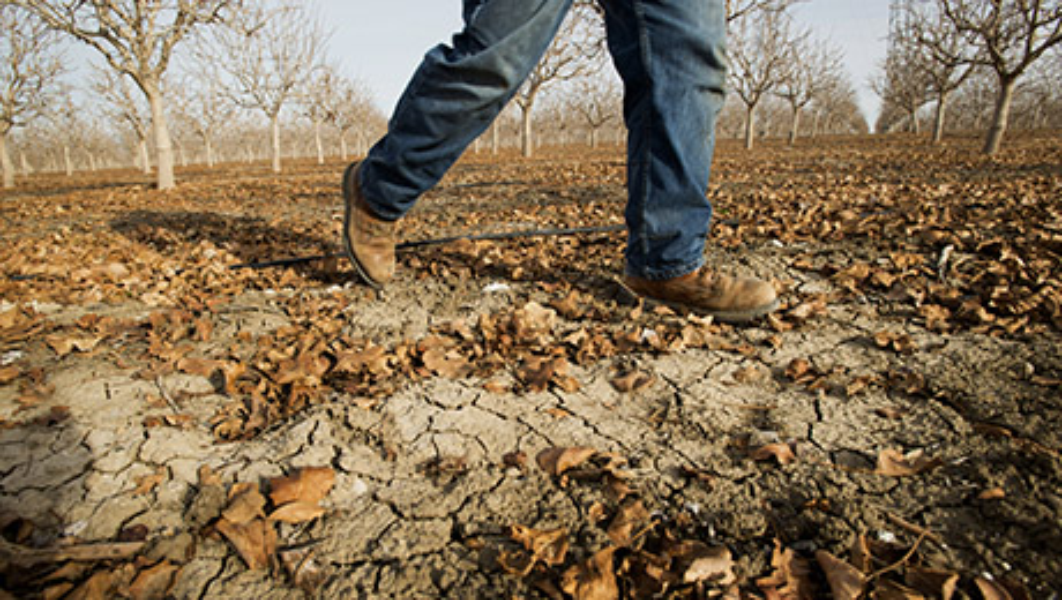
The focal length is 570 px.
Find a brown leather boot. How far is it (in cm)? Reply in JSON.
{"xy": [709, 294], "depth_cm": 102.2}
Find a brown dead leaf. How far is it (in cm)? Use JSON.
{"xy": [303, 485], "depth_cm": 69.0}
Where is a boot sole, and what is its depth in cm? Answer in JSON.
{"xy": [707, 312], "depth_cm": 105.0}
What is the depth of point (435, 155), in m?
0.955
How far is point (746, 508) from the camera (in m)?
0.657
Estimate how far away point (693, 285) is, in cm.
101.7
